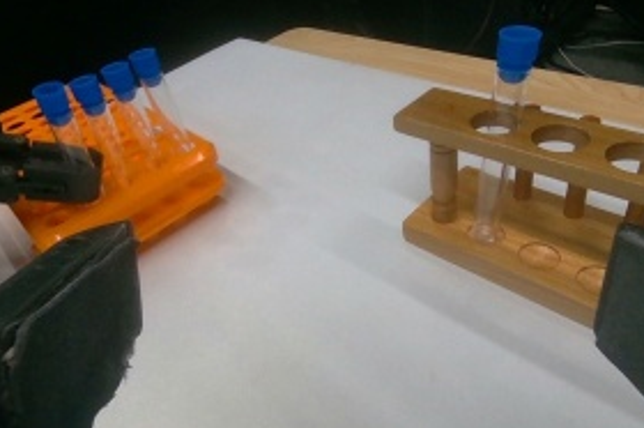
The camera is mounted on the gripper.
how far is the blue-capped test tube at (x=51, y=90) from the camera along each axis (x right, y down, z forward)? give three numbers in cm. (-14.4, -6.8, 27.1)
